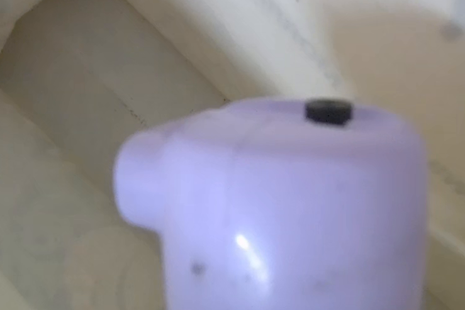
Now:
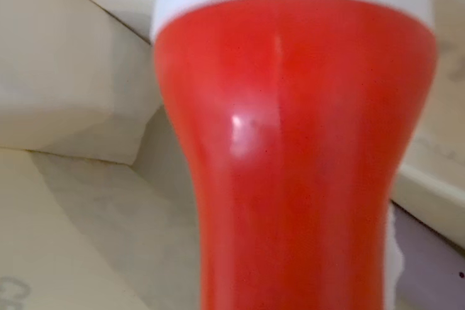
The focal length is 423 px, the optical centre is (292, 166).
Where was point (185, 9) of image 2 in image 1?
moved
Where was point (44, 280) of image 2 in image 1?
out of view
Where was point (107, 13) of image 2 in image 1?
out of view
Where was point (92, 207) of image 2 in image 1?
out of view
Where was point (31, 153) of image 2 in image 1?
out of view
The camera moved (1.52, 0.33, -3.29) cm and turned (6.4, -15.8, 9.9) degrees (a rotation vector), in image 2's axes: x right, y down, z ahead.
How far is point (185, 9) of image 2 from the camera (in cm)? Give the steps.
Match in image 1: it moved, so can't triangulate
Depth by eye ≈ 6.1 cm
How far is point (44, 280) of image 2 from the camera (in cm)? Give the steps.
Match in image 1: out of view, so can't triangulate
Depth by eye ≈ 17.8 cm
